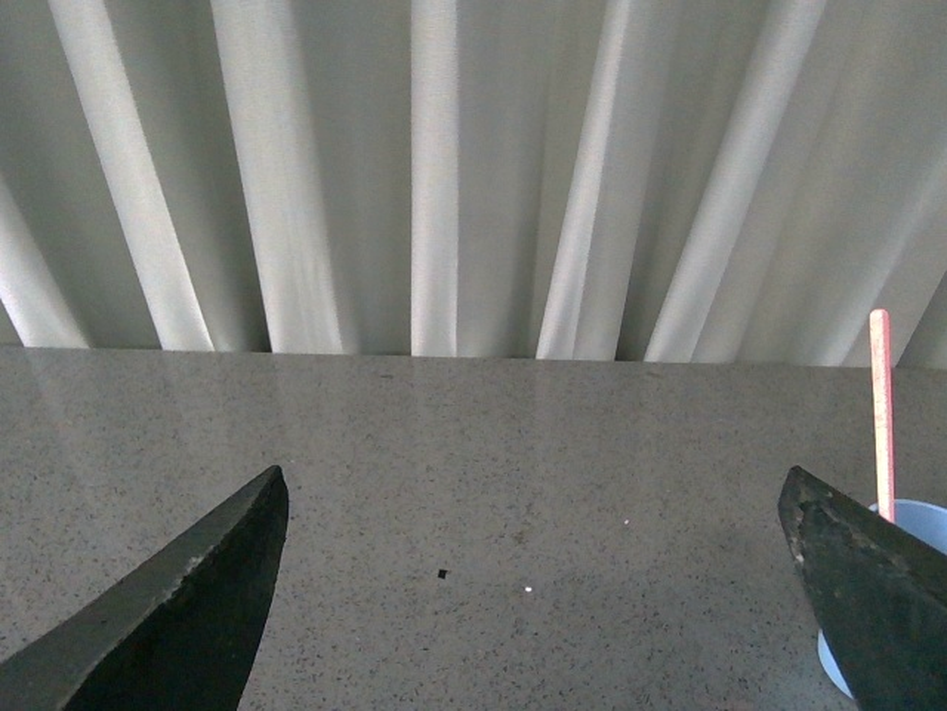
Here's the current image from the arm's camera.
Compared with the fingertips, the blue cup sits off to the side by 24.0 cm to the right.
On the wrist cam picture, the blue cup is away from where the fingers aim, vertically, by 16.6 cm down.
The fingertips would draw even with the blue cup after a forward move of 15.9 cm.
